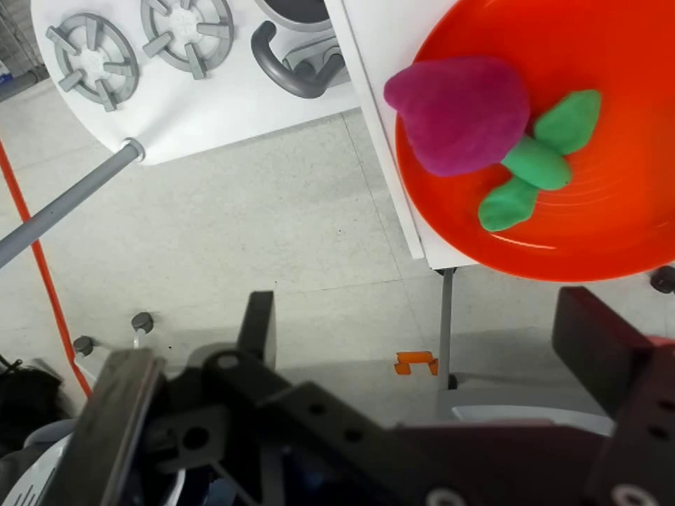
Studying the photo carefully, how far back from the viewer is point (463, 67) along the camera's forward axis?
24.6 cm

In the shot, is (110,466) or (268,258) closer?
(110,466)

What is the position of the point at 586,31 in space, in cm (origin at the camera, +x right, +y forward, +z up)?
(11.9, 25.0, 10.6)

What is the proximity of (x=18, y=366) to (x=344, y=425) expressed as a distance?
2.427 metres

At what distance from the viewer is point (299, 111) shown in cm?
71.8

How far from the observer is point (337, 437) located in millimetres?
84

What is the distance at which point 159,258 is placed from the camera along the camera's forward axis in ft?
5.156

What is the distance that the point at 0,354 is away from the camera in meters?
2.095

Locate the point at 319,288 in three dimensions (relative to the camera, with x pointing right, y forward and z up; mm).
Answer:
(-53, 1509, -104)

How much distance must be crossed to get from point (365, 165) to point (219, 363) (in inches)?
45.46

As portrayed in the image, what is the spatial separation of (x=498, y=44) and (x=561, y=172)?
0.244ft

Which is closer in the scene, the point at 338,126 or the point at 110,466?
the point at 110,466

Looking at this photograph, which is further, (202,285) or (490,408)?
(202,285)

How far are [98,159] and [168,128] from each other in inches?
29.49

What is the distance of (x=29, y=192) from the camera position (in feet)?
5.099

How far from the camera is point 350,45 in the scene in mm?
282

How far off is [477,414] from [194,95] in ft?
2.572

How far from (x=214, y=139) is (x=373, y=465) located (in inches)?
29.58

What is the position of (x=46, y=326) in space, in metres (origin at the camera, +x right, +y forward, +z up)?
(-1.096, 1.915, -0.277)

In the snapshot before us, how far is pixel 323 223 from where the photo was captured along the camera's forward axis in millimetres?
1371

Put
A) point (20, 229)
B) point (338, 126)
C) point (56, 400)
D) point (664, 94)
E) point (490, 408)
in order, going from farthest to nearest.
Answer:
point (56, 400) → point (338, 126) → point (490, 408) → point (20, 229) → point (664, 94)

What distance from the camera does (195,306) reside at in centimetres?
165.5

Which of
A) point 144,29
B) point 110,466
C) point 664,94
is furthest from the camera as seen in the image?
point 144,29
